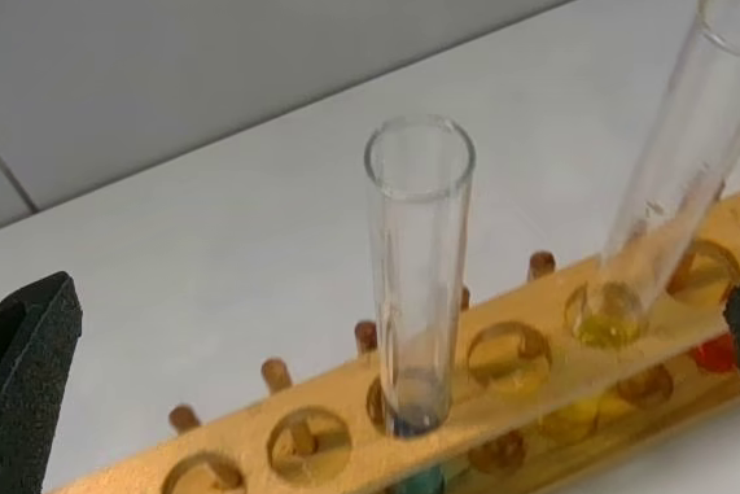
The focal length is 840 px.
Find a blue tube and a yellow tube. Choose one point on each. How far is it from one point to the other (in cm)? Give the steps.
Blue tube: pixel (417, 256), depth ≈ 15.0 cm
Yellow tube: pixel (679, 161), depth ≈ 17.2 cm
Gap across the image ≈ 6.0 cm
Depth gap = 17.2 - 15.0 = 2.2 cm
Total distance = √(gap across the image² + depth gap²) = √(6.0² + 2.2²) = 6.4 cm
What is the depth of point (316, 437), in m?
0.23
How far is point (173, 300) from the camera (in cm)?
35.7
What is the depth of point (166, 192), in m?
0.39
